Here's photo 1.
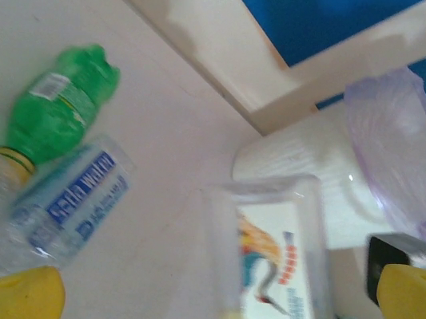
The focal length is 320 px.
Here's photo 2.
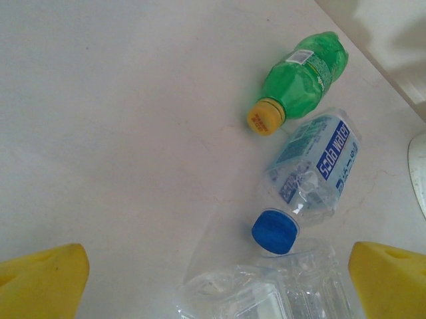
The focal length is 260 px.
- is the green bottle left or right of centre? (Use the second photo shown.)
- right
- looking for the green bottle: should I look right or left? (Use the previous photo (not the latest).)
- left
